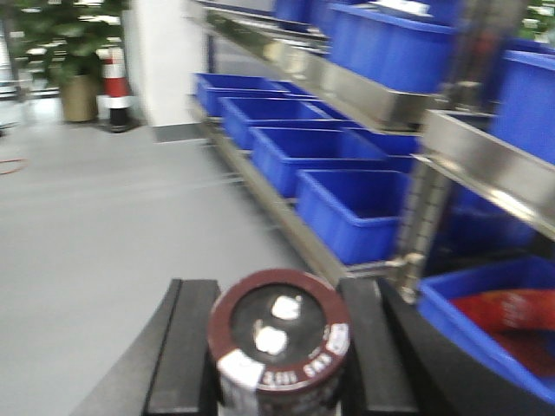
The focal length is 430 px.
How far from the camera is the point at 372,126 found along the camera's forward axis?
1005mm

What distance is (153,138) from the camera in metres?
2.88

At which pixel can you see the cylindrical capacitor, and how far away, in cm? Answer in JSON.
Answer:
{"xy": [279, 333], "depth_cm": 9.5}

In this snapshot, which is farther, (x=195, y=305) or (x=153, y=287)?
(x=153, y=287)

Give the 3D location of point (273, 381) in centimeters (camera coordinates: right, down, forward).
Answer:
(-0.1, 3.8, 8.8)

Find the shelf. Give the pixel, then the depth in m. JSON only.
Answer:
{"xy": [364, 91], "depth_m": 1.037}

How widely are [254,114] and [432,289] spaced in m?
1.32

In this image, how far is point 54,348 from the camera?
1.40 meters

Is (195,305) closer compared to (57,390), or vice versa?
(195,305)

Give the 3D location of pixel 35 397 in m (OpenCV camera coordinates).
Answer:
(-0.697, 0.589, 1.247)

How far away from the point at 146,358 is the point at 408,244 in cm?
108.0

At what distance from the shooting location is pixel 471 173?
82.4 cm

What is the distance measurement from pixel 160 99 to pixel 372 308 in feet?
8.58

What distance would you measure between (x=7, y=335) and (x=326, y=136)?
1378 millimetres

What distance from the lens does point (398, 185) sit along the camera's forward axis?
155.9cm

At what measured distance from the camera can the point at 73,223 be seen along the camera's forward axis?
2002mm

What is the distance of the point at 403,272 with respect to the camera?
111.4cm

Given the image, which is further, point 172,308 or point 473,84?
point 473,84

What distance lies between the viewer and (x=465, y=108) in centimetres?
95.0
